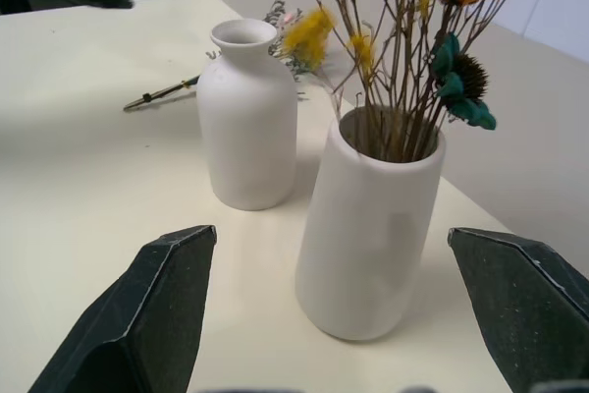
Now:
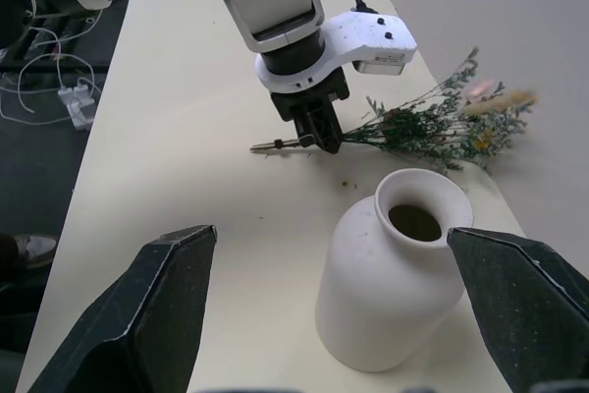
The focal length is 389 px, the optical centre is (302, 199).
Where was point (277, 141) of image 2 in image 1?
[145, 96]
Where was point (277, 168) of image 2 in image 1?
[150, 116]
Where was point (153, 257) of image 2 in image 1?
on the gripper
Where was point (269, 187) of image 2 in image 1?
[147, 130]
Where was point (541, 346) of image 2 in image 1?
on the gripper
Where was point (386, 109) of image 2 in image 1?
hidden
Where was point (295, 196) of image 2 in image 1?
[173, 131]
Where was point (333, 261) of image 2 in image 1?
[203, 121]
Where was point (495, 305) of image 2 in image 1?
on the gripper
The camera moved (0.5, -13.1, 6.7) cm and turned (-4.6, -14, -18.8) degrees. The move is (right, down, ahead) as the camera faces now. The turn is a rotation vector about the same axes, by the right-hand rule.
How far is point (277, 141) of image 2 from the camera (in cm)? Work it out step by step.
Same point in image 1: (145, 96)
Lens distortion: small
Corrected for the turn = (145, 96) rotated by (4.6, 14, 18.8) degrees = (288, 40)
Disparity in y = 40 - 141 = -101 px
Pixels from centre = 40 - 199 = -159 px
Depth = (focal length · move down - pixels from centre · move ahead) / disparity = (389 · (-13.1) - (-159) · 6.7) / (-101) = (-5095.9 - (-1065.3)) / (-101) = -4030.6 / (-101) = 39.9 cm
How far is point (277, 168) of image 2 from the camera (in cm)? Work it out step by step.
Same point in image 1: (150, 116)
Lens distortion: small
Corrected for the turn = (150, 116) rotated by (4.6, 14, 18.8) degrees = (286, 60)
Disparity in y = 60 - 168 = -108 px
Pixels from centre = 60 - 199 = -139 px
Depth = (focal length · move down - pixels from centre · move ahead) / disparity = (389 · (-13.1) - (-139) · 6.7) / (-108) = (-5095.9 - (-931.3)) / (-108) = -4164.6 / (-108) = 38.6 cm
